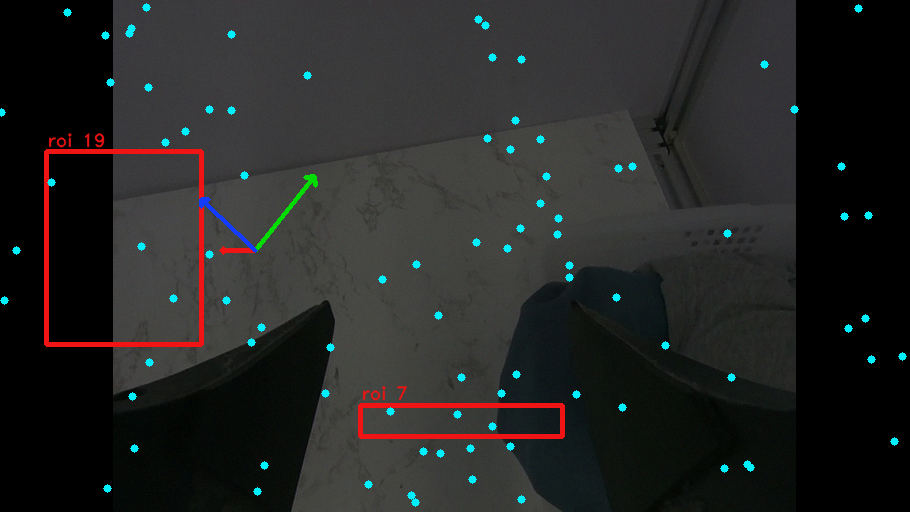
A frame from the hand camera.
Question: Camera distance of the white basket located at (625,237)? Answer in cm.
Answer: 37.2

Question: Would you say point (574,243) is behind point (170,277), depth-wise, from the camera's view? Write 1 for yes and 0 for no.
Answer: 0

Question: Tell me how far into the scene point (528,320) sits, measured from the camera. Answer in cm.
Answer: 32.5

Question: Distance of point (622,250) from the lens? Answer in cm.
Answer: 38.1

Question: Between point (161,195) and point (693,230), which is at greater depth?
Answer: point (161,195)

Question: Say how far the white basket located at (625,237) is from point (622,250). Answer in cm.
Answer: 1.5

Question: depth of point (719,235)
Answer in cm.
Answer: 37.4

